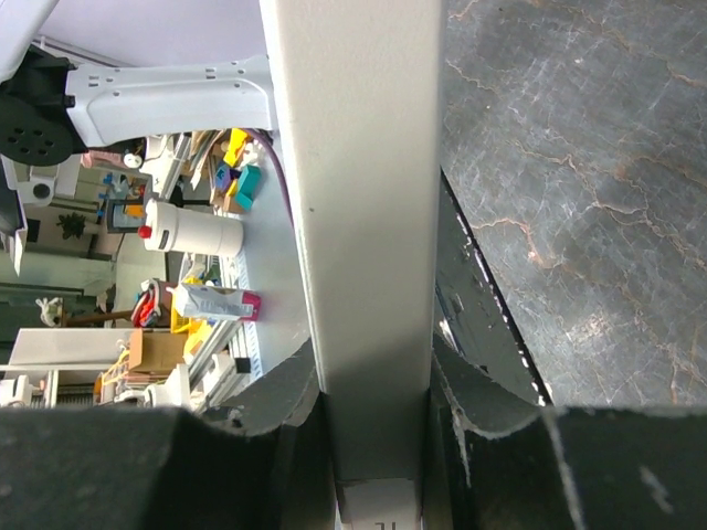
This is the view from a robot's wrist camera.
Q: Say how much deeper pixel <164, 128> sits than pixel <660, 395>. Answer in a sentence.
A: Pixel <164, 128> sits 17.7 cm further back.
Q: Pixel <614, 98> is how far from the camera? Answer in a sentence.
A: It's about 34.8 cm away.
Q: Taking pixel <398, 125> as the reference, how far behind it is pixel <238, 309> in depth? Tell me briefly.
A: Close to 74.0 cm.
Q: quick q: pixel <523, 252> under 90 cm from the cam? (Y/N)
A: Y
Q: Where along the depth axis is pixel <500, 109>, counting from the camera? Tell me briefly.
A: About 44.1 cm.
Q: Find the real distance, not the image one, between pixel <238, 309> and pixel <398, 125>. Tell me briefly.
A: Just about 77.1 cm.
